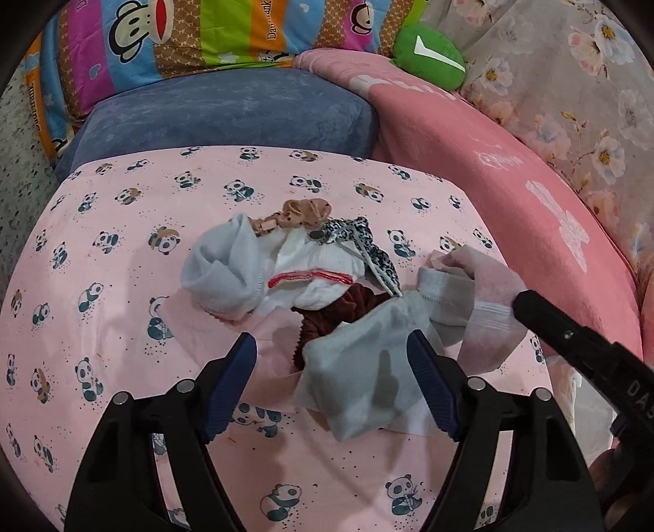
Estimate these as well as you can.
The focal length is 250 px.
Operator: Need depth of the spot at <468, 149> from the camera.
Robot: It's roughly 396mm from the lens.
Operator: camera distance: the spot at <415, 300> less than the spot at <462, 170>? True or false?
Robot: True.
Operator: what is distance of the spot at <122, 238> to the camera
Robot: About 178mm from the camera.
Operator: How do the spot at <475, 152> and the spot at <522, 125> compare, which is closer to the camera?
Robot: The spot at <475, 152>, by the look of it.
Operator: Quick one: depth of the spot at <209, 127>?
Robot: It's 349mm away.
